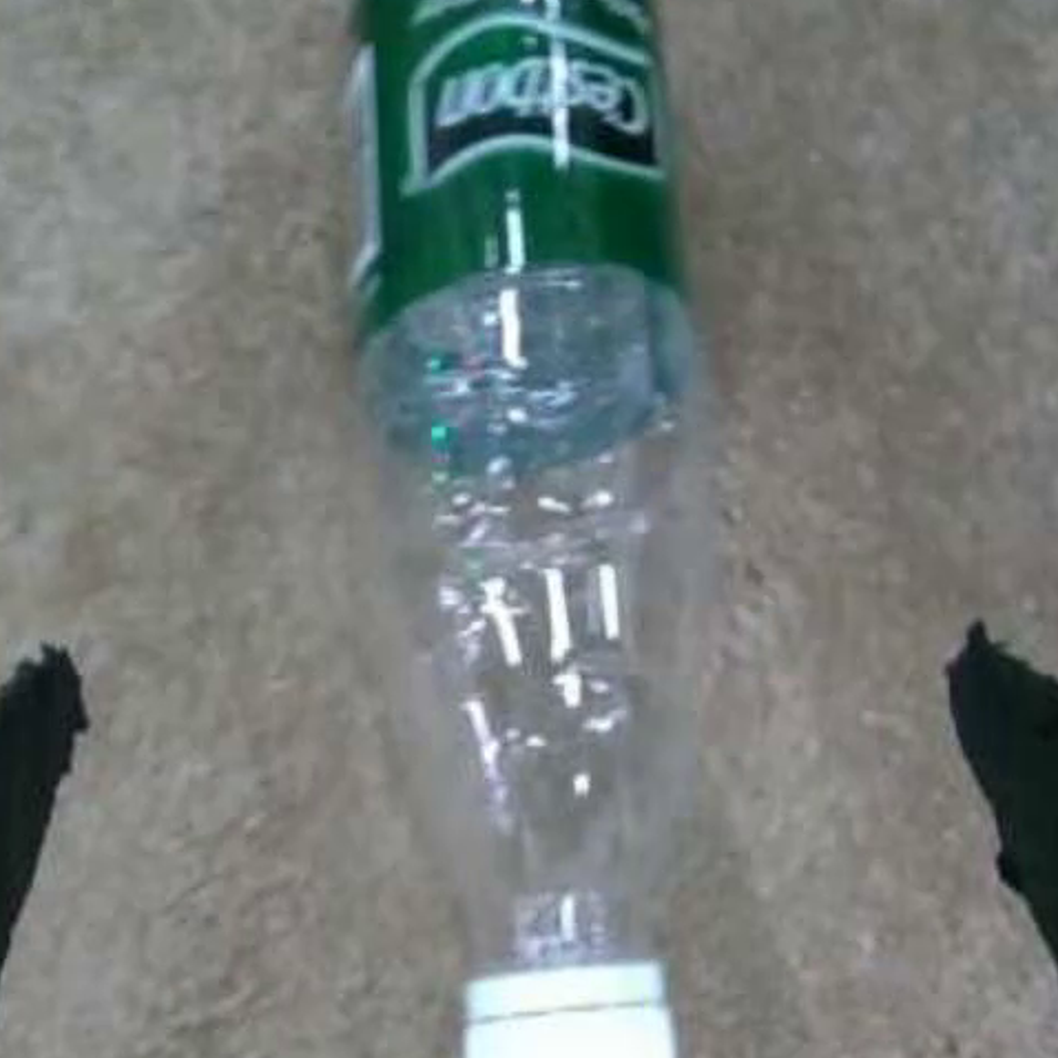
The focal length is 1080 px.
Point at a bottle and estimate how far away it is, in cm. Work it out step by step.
Position in the image: (532, 386)
Edges: (383, 524), (707, 496)
Size in the image = sqrt((707 - 383)^2 + (524 - 496)^2) = 325 px
Real size ≈ 5.5 cm
Distance from the camera = focal length * real size / size in the image = 1080 * 5.5 / 325 = 18.3 cm
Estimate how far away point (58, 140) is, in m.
0.240
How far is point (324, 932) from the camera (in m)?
0.203
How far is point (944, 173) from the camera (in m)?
0.242
